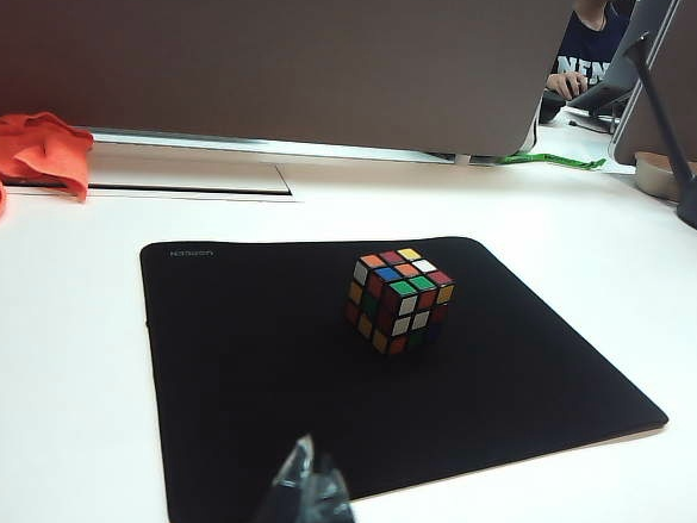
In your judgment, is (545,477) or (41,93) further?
(41,93)

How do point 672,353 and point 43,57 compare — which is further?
point 43,57

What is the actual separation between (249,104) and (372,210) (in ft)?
0.707

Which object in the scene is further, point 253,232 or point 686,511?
point 253,232

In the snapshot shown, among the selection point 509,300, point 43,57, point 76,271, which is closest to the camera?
point 76,271

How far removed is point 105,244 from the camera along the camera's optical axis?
480 millimetres

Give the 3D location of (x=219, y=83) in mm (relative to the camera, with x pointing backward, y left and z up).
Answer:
(-673, 158, 219)

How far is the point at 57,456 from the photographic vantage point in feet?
0.972

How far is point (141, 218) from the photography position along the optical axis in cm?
53.1

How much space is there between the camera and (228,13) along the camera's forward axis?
632 mm

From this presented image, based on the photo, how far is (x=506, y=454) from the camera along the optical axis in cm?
35.0

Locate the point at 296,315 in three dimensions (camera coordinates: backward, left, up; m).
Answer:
(-0.437, 0.042, -0.043)

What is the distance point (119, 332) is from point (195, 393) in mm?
84

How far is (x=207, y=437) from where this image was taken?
31.9cm

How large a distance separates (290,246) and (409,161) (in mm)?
361

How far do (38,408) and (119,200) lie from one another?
0.281 meters

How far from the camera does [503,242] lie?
637mm

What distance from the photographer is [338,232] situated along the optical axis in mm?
581

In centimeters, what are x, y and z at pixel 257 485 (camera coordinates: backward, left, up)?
(-29.8, 4.9, -12.2)

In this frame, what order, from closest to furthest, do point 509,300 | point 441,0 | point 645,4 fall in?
point 509,300, point 441,0, point 645,4

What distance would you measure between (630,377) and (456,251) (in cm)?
21.1

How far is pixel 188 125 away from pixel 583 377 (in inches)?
21.10

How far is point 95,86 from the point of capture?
0.631 m
